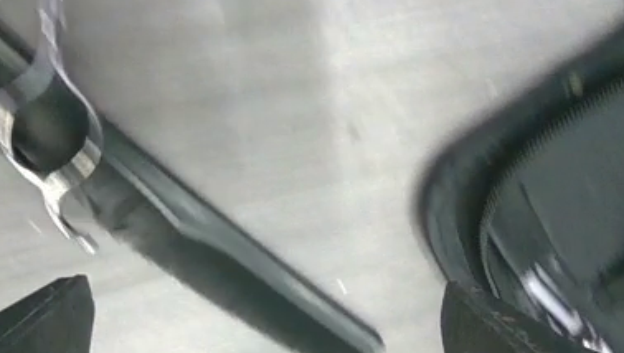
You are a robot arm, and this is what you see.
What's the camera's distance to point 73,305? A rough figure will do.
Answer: roughly 5in
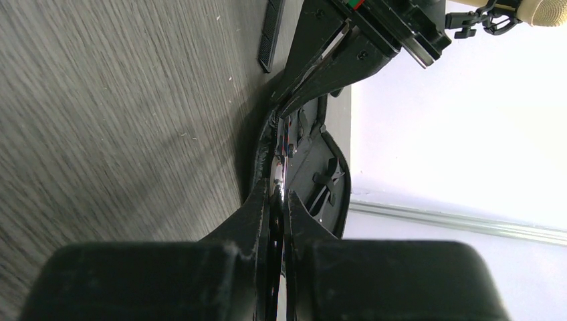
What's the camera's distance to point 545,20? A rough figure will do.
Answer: roughly 15in
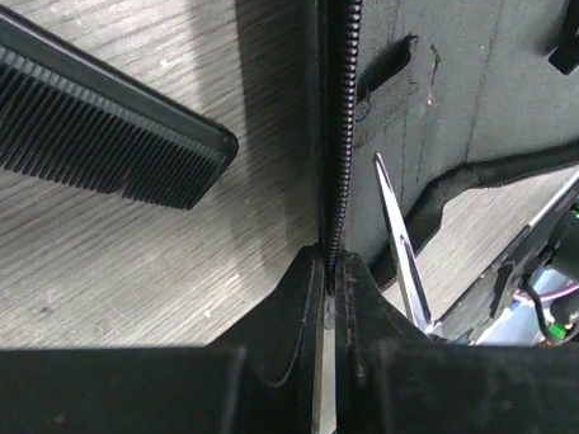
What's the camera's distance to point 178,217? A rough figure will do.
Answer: roughly 5in
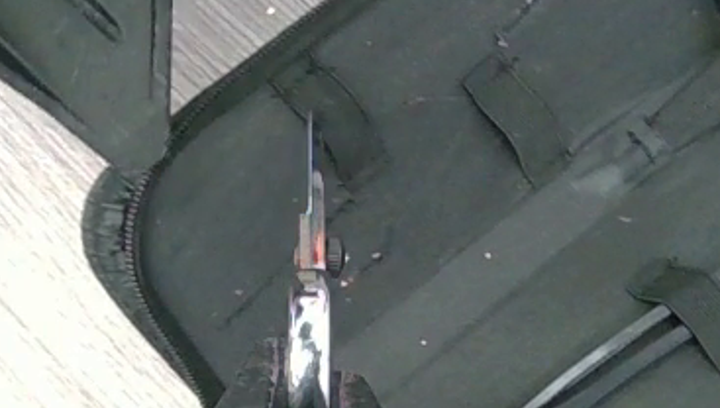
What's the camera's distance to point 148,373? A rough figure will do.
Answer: roughly 10in
